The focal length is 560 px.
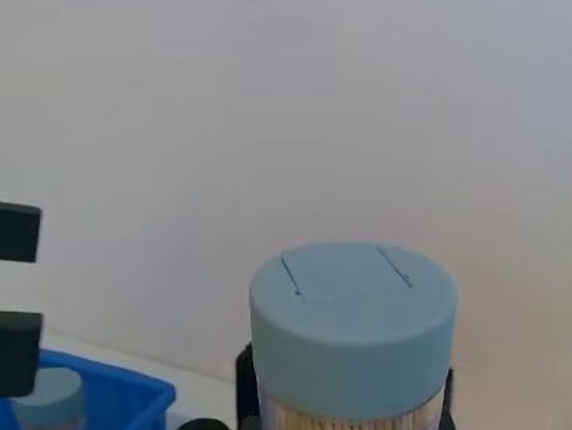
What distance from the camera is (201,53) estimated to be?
19.43 inches

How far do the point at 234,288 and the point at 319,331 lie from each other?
0.455 metres

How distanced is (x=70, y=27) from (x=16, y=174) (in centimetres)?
17.7

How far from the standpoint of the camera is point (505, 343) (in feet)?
1.478

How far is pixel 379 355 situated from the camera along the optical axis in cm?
10.3

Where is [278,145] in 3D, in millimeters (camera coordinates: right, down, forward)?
(-6, -58, 488)

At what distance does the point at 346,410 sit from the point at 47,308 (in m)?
0.636

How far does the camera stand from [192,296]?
578 millimetres

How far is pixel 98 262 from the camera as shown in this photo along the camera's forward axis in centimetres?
61.5

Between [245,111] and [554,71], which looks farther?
[245,111]

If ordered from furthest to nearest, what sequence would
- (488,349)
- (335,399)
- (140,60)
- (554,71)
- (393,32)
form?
(140,60), (488,349), (393,32), (554,71), (335,399)

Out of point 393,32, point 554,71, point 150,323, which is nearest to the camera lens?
point 554,71

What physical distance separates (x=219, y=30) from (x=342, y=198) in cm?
17.1

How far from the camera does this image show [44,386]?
1.430ft

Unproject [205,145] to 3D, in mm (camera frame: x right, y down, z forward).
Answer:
(-71, -61, 518)

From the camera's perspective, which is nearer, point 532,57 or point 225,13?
point 532,57

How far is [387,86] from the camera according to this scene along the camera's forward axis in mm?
434

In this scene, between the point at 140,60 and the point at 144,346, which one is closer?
the point at 140,60

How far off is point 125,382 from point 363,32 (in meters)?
0.341

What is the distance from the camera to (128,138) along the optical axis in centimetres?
54.9

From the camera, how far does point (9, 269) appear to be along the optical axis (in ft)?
2.211

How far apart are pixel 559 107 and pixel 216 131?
0.924 ft

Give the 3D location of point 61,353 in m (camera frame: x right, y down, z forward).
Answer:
(-0.198, 0.124, 0.504)
